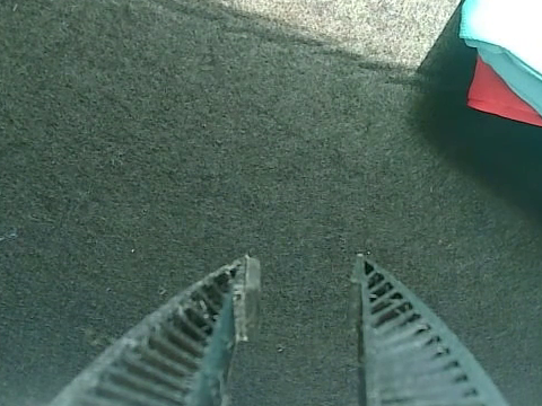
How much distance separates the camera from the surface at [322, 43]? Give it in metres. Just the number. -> 0.25
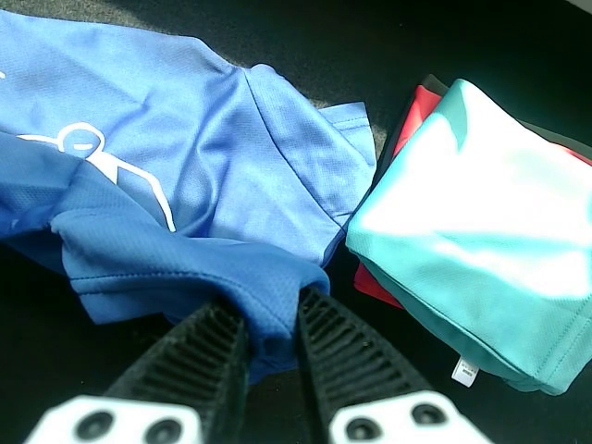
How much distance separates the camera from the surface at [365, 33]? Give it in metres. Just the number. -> 0.32
